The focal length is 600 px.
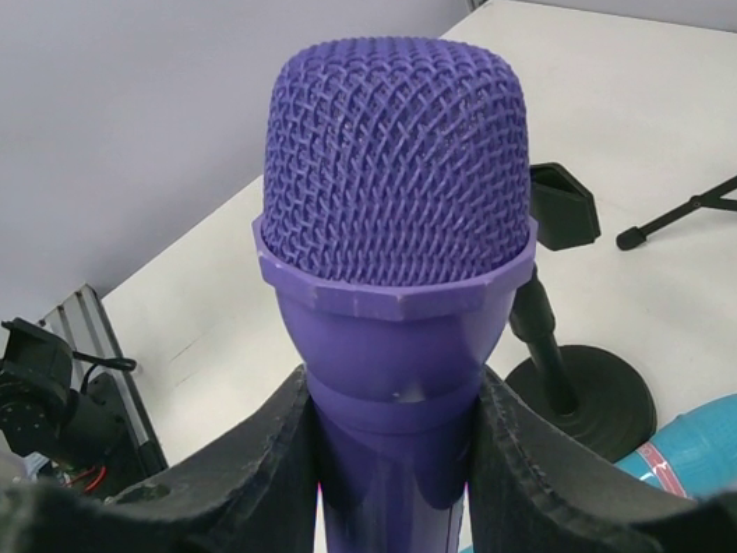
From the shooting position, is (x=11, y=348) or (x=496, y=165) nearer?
(x=496, y=165)

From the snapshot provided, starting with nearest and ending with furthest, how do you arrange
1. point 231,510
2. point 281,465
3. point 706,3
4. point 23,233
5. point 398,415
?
point 231,510
point 281,465
point 398,415
point 706,3
point 23,233

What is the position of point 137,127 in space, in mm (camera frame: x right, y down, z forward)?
(-294, -189, 787)

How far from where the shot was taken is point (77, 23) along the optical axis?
70.6 centimetres

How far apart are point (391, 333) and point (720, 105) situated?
0.58m

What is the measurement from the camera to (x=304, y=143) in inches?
3.61

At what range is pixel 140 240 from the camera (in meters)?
0.85

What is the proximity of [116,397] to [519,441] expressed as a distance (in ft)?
2.06

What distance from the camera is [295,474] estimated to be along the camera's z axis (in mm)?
94

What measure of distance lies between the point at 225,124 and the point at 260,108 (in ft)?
0.18

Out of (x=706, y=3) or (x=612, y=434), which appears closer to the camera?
(x=612, y=434)

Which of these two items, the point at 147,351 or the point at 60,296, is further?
the point at 60,296

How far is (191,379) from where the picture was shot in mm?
616

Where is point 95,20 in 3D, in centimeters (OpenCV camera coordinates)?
(-31.3, -29.4, 71.5)

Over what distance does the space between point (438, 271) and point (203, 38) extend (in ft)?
2.56

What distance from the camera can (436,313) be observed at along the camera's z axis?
0.304 ft

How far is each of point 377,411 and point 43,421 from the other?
19.79 inches

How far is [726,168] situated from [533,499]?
1.729 feet

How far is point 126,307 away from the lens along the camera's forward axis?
29.88 inches

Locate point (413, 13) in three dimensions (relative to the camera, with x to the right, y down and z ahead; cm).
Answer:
(6.7, -39.5, 91.2)

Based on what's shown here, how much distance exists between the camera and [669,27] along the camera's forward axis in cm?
66.7

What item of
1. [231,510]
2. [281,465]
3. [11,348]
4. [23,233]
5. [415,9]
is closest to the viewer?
[231,510]

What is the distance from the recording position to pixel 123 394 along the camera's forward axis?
2.090 feet
